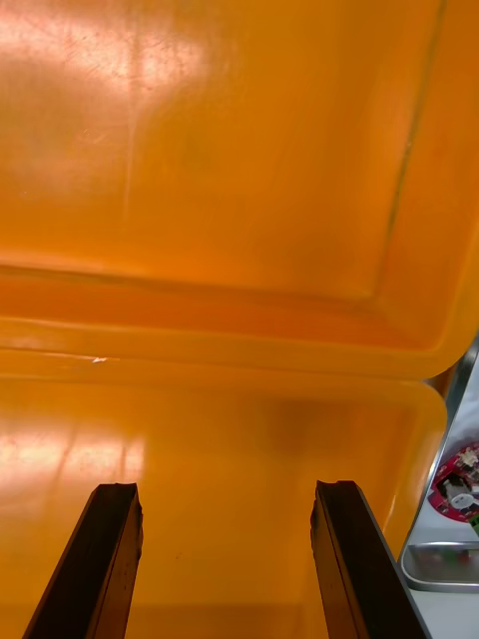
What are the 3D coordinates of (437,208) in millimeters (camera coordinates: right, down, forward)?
(103, -50, 193)

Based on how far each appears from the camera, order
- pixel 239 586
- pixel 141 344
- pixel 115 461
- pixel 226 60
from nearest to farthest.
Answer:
pixel 141 344, pixel 226 60, pixel 115 461, pixel 239 586

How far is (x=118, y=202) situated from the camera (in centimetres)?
21.5

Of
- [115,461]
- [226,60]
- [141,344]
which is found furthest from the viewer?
[115,461]

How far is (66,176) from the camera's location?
20.9 cm

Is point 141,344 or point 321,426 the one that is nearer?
point 141,344

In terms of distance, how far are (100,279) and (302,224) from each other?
121 mm

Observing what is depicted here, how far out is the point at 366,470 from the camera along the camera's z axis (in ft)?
0.78

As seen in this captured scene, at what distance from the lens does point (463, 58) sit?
0.18 metres

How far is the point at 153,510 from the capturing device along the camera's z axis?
11.14 inches

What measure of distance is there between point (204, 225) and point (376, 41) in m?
0.13

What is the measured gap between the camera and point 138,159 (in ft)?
0.69

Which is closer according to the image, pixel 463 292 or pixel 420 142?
pixel 463 292

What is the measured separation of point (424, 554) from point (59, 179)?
36.9 cm

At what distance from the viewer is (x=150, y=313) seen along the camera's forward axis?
0.621 feet

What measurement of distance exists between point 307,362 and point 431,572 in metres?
0.24

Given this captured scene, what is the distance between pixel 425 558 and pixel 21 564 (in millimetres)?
307

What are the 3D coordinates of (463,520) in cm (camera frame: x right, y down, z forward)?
(18.5, 16.7, 30.7)

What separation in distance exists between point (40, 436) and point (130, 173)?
178 mm

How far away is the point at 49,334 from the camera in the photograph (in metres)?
0.17

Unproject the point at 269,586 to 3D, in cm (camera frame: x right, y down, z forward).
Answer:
(3.3, 22.6, 31.7)

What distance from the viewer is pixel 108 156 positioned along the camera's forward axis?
0.680 ft

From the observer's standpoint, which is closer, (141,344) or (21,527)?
(141,344)
